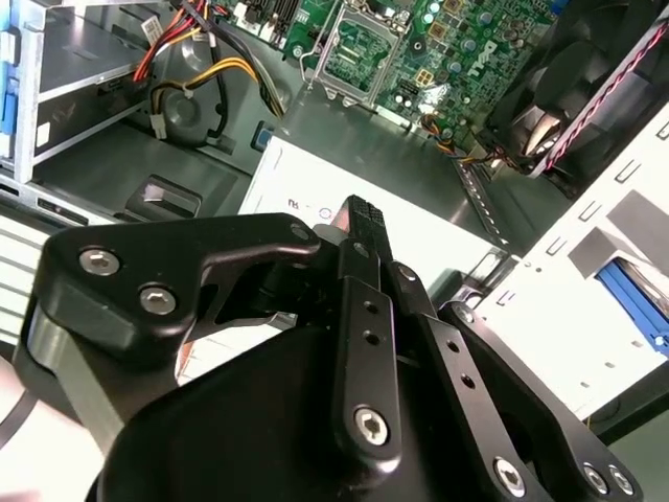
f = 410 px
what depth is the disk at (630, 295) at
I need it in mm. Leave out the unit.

326

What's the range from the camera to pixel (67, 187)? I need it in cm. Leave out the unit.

25.1

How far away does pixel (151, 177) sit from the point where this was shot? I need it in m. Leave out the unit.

0.216

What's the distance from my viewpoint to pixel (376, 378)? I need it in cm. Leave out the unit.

7.4

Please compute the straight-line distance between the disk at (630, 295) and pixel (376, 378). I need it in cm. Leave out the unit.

34.2

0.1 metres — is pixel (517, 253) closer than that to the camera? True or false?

False.

